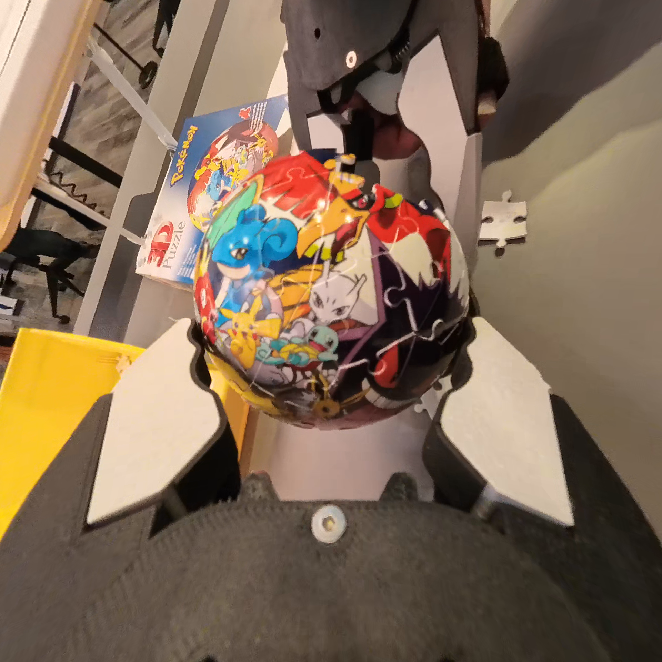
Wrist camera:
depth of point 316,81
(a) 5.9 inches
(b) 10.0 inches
(a) 5.9 inches
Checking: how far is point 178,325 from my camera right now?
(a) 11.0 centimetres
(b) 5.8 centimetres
(a) 11.0 centimetres
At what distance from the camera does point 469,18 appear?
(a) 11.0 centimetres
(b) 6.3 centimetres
(a) 11.0 centimetres
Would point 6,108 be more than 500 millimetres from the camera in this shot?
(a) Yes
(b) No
(b) No
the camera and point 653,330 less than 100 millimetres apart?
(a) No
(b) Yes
(a) No
